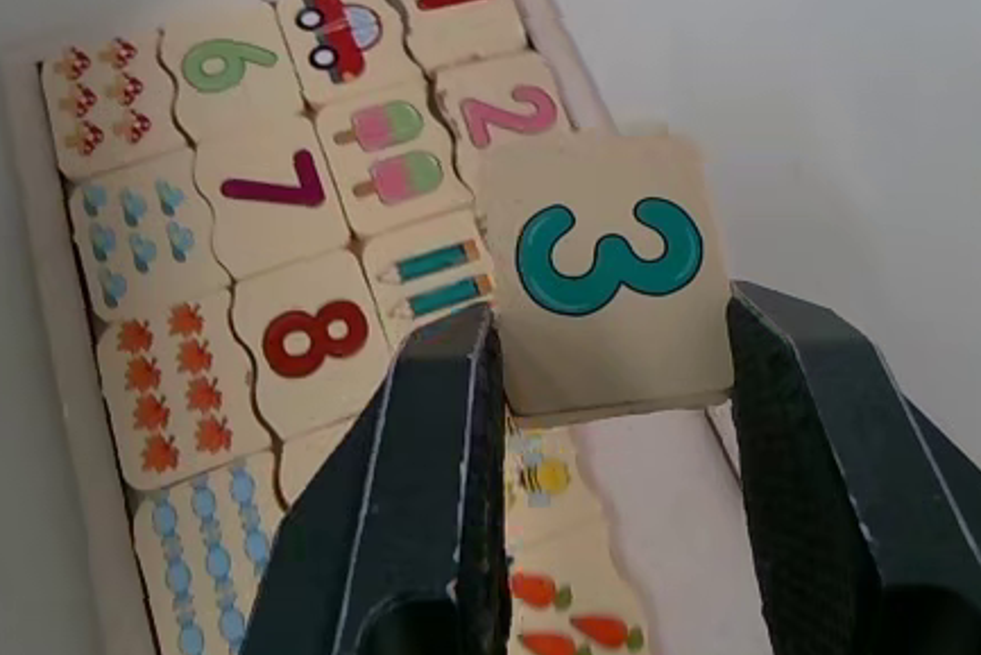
Quick one: depth of the tile at column 304, row 316 in cm? Digits only. 18.2
To grasp the tile at column 304, row 316, what opening width is needed in cm? Digits only. 2.6
